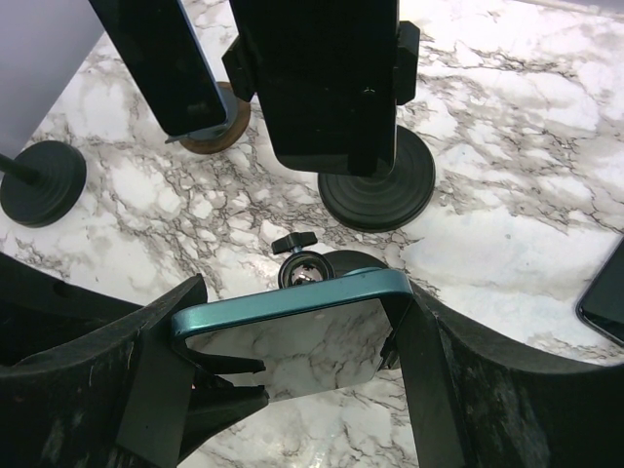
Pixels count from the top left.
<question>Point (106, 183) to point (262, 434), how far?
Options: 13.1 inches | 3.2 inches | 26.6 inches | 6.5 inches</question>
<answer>13.1 inches</answer>
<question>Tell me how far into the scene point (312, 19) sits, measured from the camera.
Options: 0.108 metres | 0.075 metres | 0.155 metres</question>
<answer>0.155 metres</answer>
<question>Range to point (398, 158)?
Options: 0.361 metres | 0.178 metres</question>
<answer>0.361 metres</answer>
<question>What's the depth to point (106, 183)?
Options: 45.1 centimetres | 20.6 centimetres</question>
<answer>45.1 centimetres</answer>
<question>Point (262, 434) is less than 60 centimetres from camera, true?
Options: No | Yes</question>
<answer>Yes</answer>
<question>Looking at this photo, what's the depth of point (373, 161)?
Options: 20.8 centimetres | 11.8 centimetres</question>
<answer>20.8 centimetres</answer>
